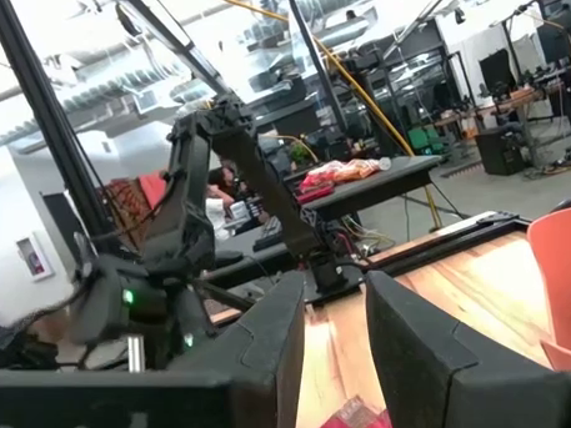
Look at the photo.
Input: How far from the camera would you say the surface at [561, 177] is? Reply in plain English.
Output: I'd estimate 11.2 feet.
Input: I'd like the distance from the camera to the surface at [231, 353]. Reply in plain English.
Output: Estimated at 0.2 feet.
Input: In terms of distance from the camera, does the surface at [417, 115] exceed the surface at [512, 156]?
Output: yes
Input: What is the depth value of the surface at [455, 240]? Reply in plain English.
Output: Estimated at 2.5 feet.
